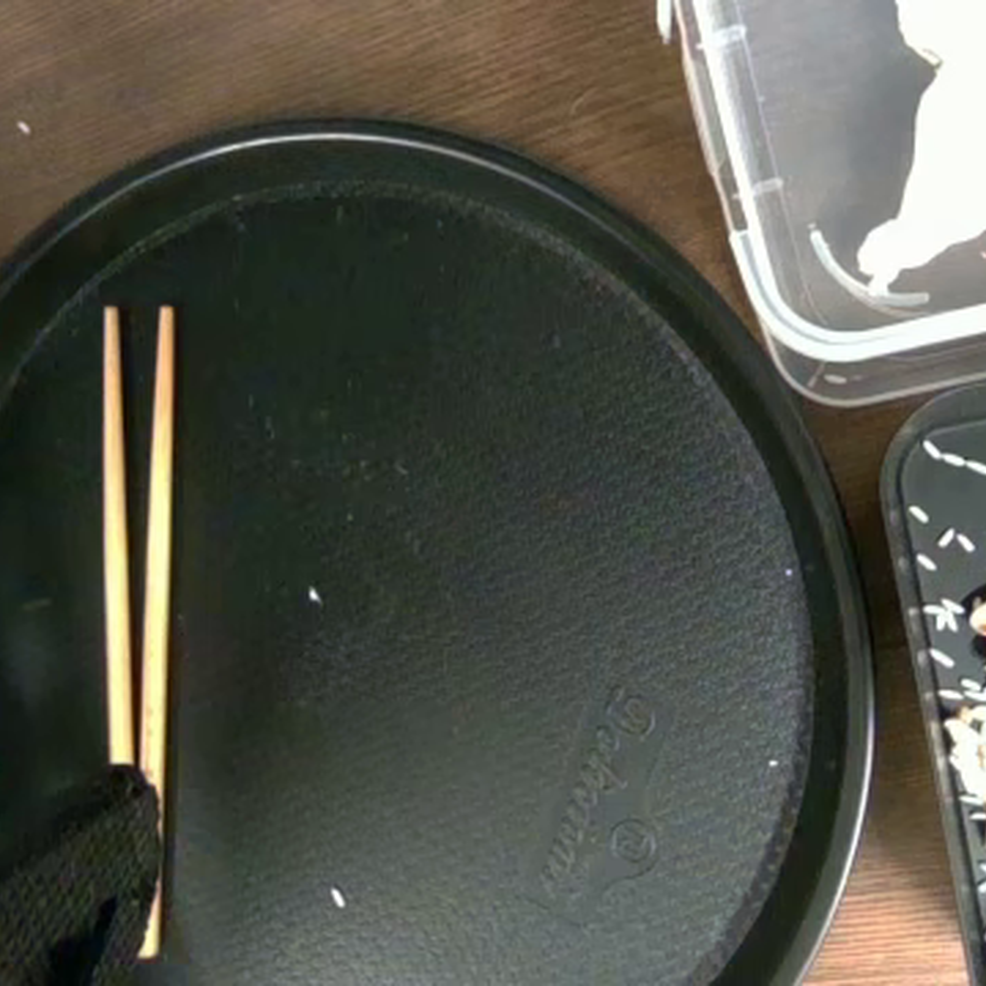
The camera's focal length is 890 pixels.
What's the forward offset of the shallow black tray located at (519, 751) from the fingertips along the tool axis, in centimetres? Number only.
16.0
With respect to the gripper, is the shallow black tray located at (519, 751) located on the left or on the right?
left
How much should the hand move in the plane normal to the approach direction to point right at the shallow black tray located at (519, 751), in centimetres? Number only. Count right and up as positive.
-2.0, -12.9
